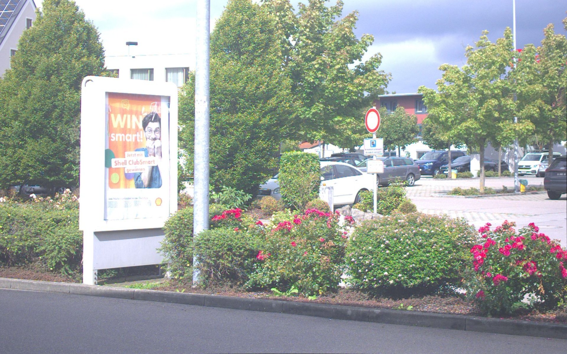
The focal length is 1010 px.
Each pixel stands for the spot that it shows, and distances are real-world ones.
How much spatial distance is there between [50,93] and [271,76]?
880 centimetres

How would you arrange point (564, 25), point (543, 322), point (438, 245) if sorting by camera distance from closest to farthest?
point (543, 322) < point (438, 245) < point (564, 25)

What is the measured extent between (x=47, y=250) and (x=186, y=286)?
88.1 inches

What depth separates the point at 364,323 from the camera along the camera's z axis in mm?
9861

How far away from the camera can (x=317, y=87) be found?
29.4 meters

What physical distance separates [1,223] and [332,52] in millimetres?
19106

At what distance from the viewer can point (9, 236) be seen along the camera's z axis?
13739 millimetres

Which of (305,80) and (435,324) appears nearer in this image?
(435,324)

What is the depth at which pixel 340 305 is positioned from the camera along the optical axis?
10.4 m

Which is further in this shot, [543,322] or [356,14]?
[356,14]

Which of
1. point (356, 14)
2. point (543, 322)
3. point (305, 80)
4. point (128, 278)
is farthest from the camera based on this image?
point (356, 14)

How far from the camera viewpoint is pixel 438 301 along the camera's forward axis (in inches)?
405

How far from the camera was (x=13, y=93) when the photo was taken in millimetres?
33228

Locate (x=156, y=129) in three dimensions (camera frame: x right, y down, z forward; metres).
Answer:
(-1.68, -0.59, 13.65)

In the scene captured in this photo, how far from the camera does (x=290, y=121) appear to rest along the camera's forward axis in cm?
2735

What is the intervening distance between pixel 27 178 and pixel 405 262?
24708mm

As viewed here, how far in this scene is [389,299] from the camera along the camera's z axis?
34.3 ft

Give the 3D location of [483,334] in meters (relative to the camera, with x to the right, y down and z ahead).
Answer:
(1.83, 1.45, 9.19)

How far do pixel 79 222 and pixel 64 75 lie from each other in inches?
744

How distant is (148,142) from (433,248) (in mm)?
4864

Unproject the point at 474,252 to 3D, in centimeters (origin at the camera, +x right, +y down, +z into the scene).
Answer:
(198, 81, 1040)

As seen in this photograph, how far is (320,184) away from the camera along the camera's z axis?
24.8 metres

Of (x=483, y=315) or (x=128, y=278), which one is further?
(x=128, y=278)
